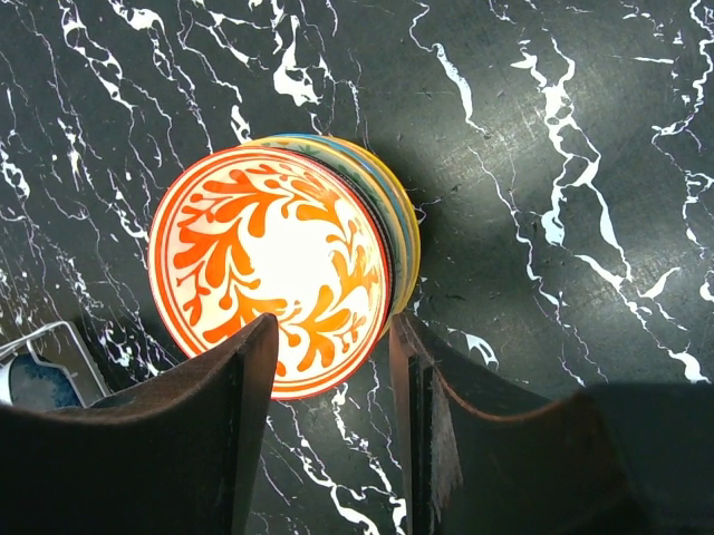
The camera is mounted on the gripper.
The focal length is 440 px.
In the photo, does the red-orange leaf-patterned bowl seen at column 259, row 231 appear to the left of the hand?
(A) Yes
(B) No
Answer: A
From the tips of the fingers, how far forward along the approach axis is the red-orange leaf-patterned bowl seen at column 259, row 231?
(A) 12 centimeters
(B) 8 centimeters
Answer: B
